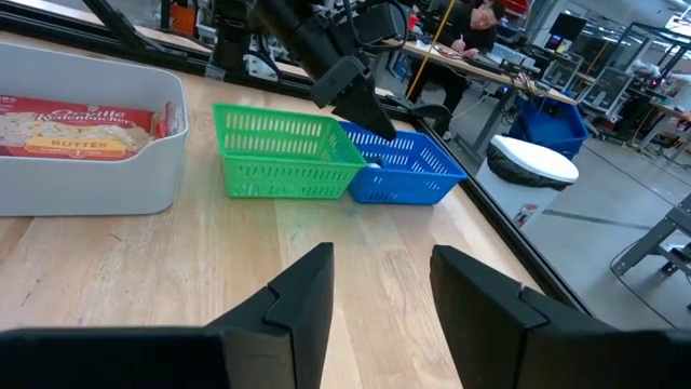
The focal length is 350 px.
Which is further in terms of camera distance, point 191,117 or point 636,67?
point 636,67

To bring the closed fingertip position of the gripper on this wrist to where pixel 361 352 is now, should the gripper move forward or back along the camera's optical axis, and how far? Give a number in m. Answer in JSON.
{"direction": "forward", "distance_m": 0.152}

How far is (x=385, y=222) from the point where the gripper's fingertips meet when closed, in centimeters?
30.2

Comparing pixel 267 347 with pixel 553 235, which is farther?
pixel 553 235

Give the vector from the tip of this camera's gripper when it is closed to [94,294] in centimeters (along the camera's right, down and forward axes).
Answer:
(-18.0, 4.7, 12.2)

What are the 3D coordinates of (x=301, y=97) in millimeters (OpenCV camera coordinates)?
(-83, -180, 634)

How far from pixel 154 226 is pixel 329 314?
0.25m

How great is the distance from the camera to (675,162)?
4536 mm

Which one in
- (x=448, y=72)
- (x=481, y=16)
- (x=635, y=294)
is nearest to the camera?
(x=635, y=294)

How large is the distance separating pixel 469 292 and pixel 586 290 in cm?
239.0

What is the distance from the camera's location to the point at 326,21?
361 mm

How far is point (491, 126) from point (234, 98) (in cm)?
288.6

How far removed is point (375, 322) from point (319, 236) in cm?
10.5

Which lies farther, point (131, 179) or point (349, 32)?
point (349, 32)

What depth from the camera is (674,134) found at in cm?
444.4

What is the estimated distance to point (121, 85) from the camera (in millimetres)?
339

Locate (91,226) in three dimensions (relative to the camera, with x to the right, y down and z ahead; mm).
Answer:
(-202, 23, 272)

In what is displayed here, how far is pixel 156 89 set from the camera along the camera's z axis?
0.35 metres

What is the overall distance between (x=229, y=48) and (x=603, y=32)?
18.236ft

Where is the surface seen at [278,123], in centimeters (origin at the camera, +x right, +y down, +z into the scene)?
(-8.5, -8.9, 42.6)

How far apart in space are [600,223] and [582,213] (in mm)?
152

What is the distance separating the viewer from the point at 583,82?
4722 millimetres

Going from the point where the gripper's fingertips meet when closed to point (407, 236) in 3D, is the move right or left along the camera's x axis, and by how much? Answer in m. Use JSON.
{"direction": "right", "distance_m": 0.058}

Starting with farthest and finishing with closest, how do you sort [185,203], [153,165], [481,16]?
[481,16], [185,203], [153,165]

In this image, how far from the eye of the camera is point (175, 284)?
256mm

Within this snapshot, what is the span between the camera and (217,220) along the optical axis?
0.32 meters

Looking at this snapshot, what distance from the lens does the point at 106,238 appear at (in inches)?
10.58
